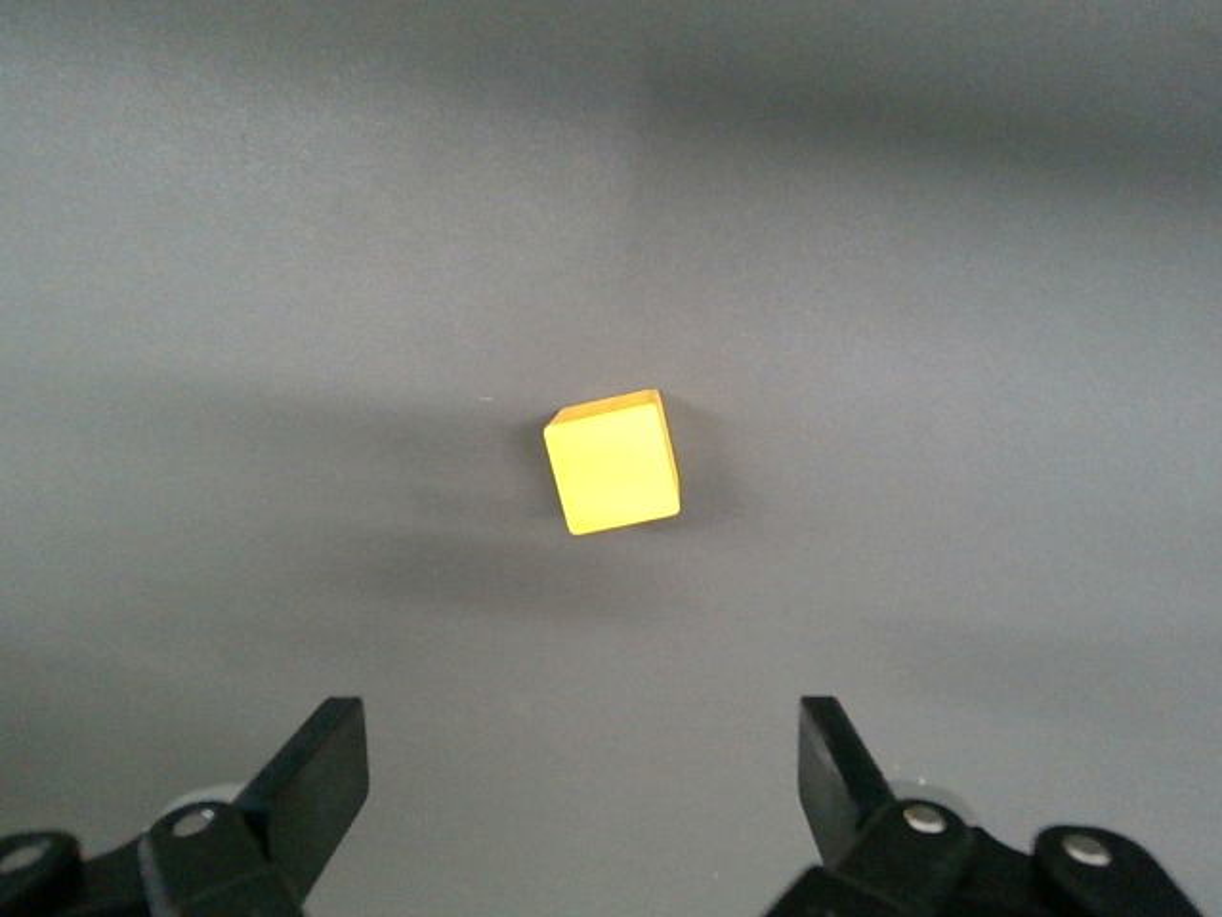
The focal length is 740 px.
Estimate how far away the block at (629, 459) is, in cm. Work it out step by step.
Real size ≈ 5.3 cm
Endpoints: (553, 476), (674, 450)
Size in pixels = √((674 − 553)² + (476 − 450)²) = 124 px
Depth = focal length × real size ÷ size in pixels = 740 × 5.3 ÷ 124 = 31.6 cm
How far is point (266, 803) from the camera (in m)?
0.114
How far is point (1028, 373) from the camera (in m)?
0.348
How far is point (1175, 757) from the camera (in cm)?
38.5
